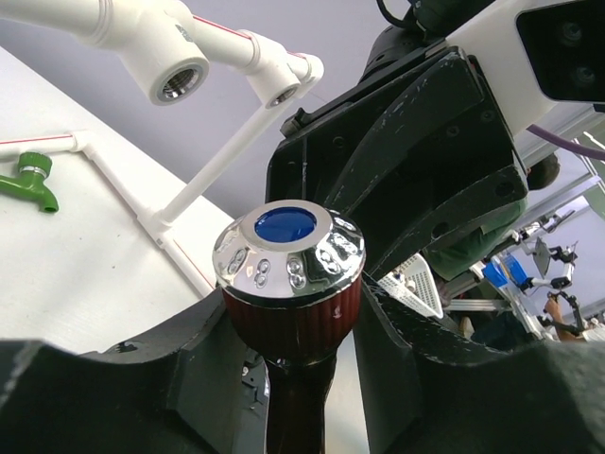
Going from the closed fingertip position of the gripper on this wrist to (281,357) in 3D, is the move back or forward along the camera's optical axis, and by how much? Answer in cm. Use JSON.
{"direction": "back", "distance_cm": 4.9}

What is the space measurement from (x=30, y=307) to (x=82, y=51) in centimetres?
49.5

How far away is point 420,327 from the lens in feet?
0.28

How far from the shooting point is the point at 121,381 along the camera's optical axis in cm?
4.6

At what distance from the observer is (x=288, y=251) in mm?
95

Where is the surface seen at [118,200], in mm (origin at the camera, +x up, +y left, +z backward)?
(55, 315, -623)

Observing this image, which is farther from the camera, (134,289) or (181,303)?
(181,303)

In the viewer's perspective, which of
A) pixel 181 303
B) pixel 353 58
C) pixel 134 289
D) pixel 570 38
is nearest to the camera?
pixel 570 38

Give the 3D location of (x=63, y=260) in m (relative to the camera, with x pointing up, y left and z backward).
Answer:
(-0.038, 0.326, -0.497)

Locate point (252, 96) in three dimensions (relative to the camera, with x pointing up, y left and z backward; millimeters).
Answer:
(265, 102, -721)

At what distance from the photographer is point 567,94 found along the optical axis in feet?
0.48

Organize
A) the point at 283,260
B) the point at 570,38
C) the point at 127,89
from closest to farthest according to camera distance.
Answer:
the point at 283,260
the point at 570,38
the point at 127,89

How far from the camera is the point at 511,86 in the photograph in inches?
6.03

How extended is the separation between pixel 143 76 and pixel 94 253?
42.8 centimetres

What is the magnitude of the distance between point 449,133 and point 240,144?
0.39 metres

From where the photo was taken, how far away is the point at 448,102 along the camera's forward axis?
14.3 centimetres

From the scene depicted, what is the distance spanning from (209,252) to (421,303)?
0.72m

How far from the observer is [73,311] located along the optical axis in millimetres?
469

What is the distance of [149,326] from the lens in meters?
0.54

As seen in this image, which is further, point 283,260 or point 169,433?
point 283,260

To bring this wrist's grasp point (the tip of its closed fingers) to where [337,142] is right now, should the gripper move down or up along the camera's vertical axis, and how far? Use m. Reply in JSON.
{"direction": "up", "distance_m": 0.058}

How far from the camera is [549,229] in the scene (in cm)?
306.5

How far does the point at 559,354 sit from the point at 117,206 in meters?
0.67

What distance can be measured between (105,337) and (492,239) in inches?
74.52

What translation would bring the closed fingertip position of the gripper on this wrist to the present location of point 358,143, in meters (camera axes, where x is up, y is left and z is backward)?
(0.058, -0.026, -0.019)

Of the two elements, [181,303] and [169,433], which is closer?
[169,433]

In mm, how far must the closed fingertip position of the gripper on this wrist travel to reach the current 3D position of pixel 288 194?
49
